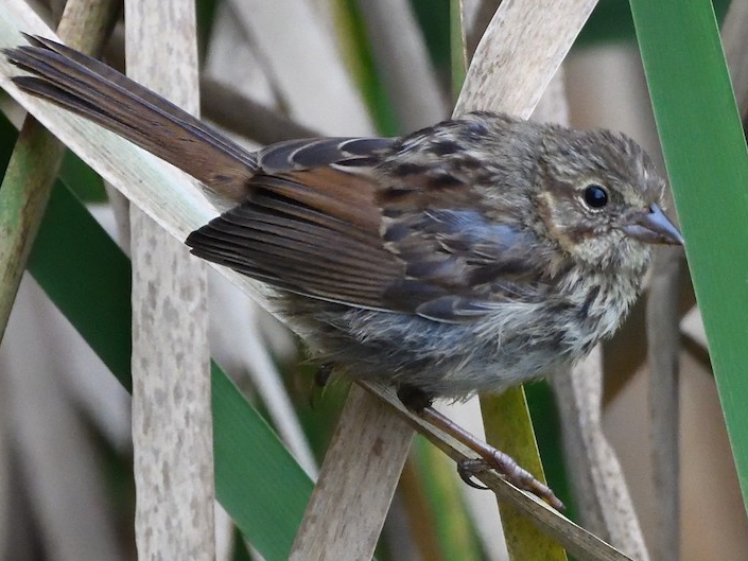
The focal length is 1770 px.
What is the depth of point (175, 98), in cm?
30.2
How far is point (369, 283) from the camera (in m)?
0.320
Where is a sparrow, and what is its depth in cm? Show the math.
Pixel: (406, 234)
Edge pixels: (14, 82), (630, 301)
Size in pixels = sqrt((630 - 14)**2 + (301 - 82)**2) = 654 px
Physical size ~ 11.9 cm
Distance from the camera = focal length * physical size / size in pixels = 1770 * 11.9 / 654 = 32.2 cm
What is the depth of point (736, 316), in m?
0.244
